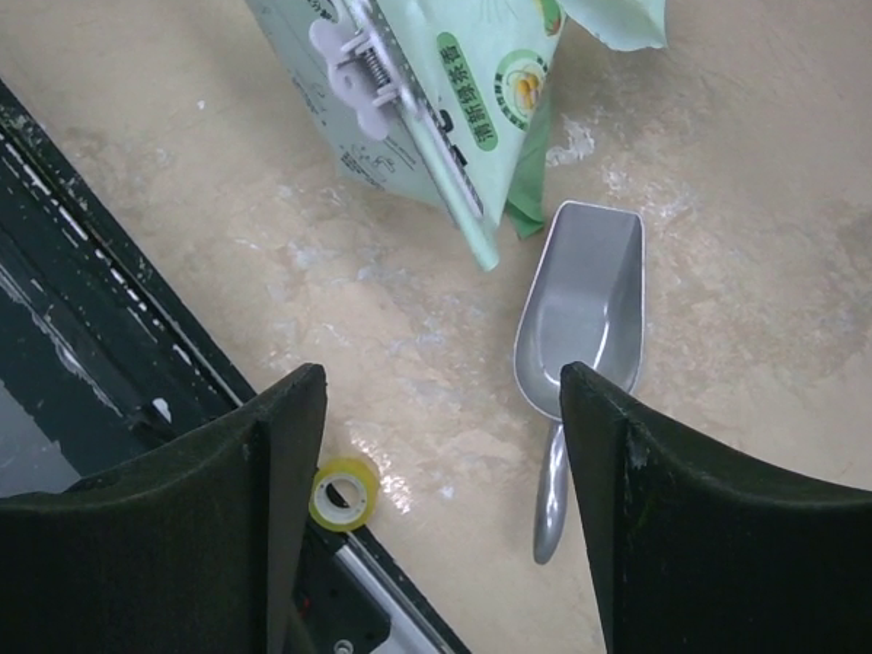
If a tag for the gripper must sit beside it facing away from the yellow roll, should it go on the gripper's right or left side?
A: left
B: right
B

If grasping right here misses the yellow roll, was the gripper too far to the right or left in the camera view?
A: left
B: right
B

